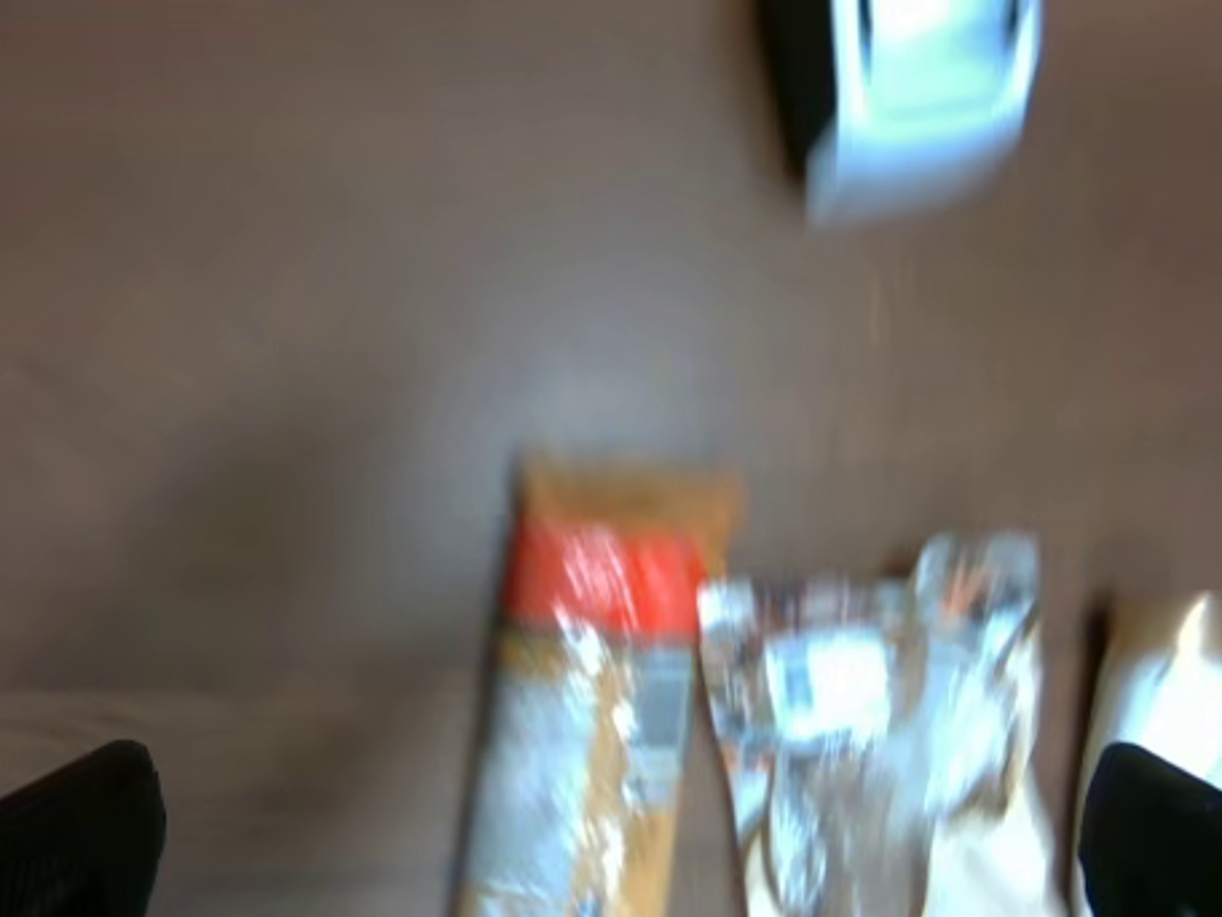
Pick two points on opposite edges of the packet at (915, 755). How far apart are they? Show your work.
Real size ≈ 13.8 cm
Opposite edges: (726, 770), (1031, 747)
Size in pixels = √((1031 - 726)² + (770 - 747)²) = 306 px
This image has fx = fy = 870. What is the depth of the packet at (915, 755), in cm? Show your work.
Distance = focal length × real size / size in pixels = 870 × 13.8 / 306 = 39.2 cm
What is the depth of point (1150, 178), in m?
0.427
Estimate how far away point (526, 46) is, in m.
0.365
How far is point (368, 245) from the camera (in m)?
0.351
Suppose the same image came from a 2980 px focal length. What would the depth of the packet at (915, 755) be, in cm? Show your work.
Distance = focal length × real size / size in pixels = 2980 × 13.8 / 306 = 134.4 cm
